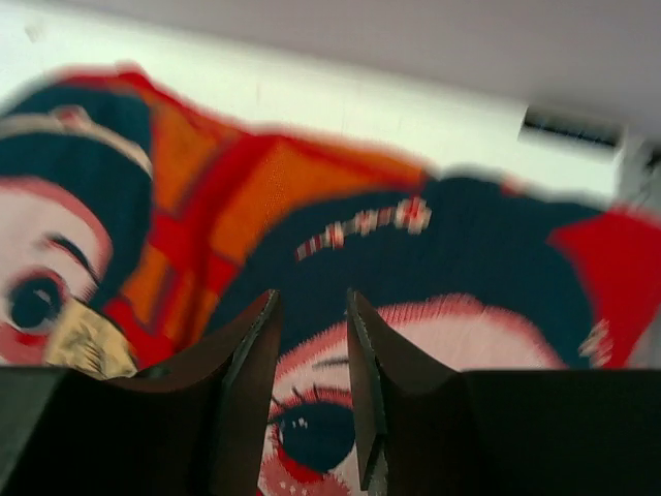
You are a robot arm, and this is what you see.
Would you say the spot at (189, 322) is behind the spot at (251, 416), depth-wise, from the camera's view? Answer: yes
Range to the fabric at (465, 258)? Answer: Close to 24.9 centimetres.
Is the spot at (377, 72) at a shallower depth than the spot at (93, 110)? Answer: no
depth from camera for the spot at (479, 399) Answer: I'd say 3.3 centimetres.
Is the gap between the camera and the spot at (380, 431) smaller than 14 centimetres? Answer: yes
